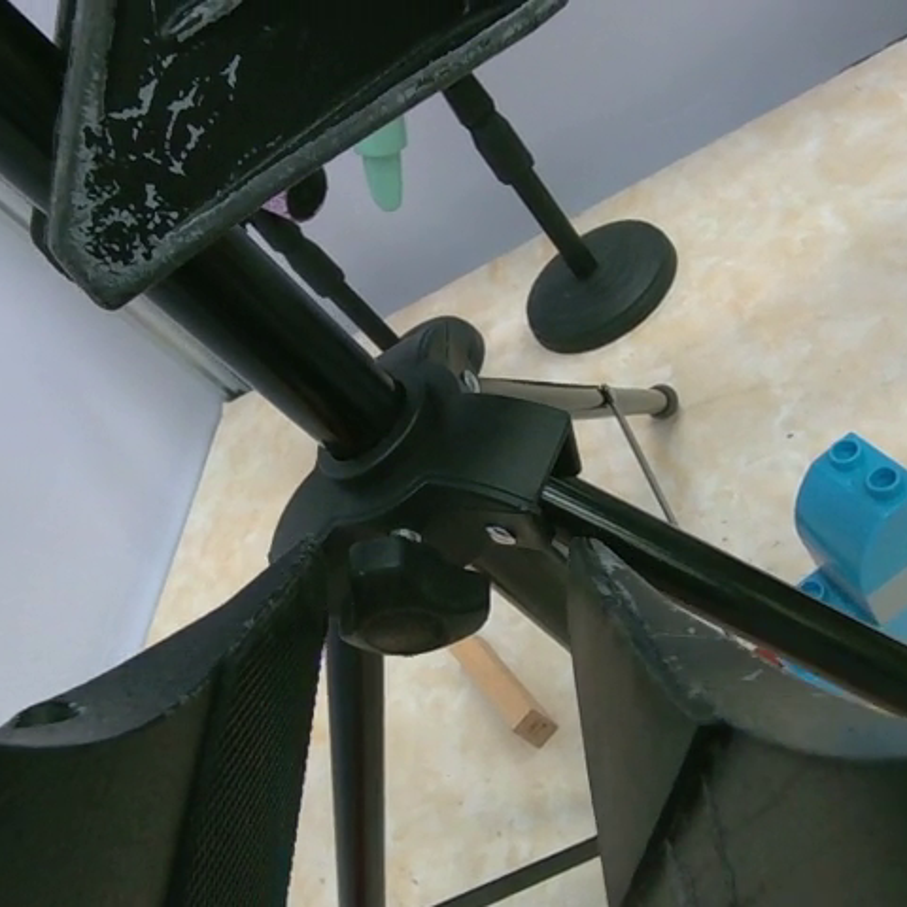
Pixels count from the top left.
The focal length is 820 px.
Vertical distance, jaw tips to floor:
237 millimeters
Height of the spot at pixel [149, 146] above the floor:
317 millimeters
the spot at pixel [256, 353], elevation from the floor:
283 millimeters
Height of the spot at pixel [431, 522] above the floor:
245 millimeters
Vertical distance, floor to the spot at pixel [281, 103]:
309 millimeters
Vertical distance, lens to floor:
335 millimeters
